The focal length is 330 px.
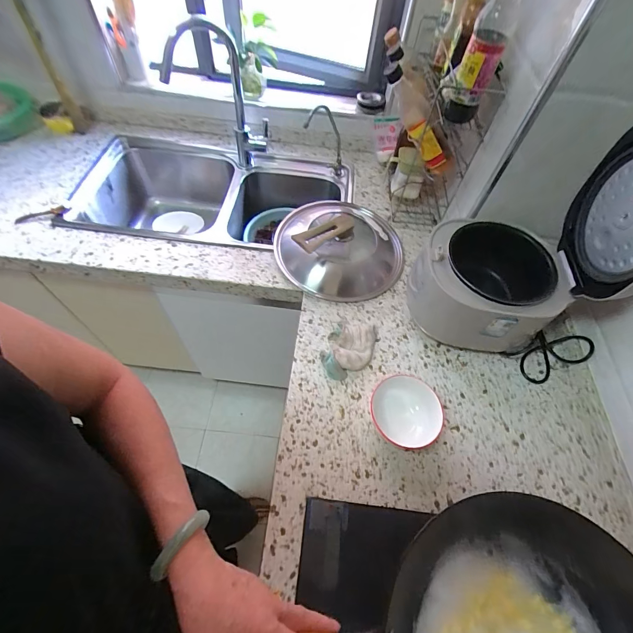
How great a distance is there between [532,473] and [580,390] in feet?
0.679

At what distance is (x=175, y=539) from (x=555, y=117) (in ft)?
2.699

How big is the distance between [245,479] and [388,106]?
4.521ft

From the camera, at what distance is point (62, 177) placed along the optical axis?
0.902 m

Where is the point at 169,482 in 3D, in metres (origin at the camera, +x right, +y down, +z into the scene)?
(-0.147, 0.166, 0.334)

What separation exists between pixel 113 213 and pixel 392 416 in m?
0.980

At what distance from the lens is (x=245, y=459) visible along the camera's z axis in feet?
4.301

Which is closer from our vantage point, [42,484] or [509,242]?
[42,484]

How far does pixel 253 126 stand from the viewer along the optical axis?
1.051m

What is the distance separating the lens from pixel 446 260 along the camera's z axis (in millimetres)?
642

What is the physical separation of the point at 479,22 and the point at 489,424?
2.319ft

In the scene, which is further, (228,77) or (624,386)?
(228,77)

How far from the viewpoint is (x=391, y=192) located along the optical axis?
0.919 meters

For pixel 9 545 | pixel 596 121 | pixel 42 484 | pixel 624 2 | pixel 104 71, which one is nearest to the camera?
pixel 9 545

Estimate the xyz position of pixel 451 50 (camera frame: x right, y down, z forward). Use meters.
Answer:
(0.287, -0.565, 0.707)

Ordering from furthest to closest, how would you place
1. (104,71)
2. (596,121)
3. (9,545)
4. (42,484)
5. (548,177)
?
1. (104,71)
2. (548,177)
3. (596,121)
4. (42,484)
5. (9,545)

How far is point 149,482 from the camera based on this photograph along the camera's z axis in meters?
0.326

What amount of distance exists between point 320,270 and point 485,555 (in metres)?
0.601

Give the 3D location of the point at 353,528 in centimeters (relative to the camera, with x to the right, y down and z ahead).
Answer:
(5.8, 33.4, 52.4)

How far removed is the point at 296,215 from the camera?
90.9cm

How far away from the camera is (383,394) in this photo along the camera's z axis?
2.108 feet

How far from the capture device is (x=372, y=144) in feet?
3.442

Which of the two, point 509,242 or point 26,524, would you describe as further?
point 509,242
